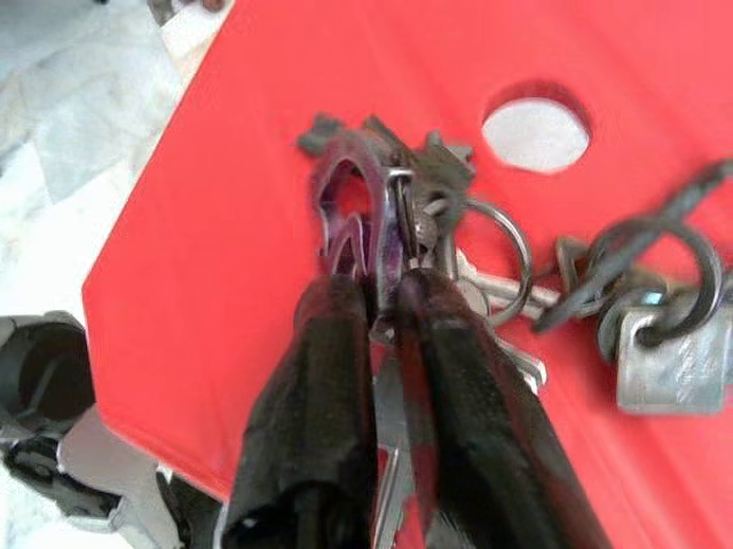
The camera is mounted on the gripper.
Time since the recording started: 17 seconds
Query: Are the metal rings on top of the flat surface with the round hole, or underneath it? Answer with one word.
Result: Top
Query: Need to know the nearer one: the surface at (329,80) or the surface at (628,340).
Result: The surface at (628,340)
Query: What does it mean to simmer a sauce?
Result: Cook it gently just below boiling
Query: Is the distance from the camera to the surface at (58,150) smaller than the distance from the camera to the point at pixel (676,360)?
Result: No
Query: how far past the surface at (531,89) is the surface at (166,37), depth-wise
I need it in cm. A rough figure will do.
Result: 73 centimetres
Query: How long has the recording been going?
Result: 17 seconds
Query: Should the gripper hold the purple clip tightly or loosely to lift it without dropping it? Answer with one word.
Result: Tightly
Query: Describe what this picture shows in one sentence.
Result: Dark gripper fingers reach toward a purple clip and a bunch of keys and metal rings lying on a red board with a round hole in it.
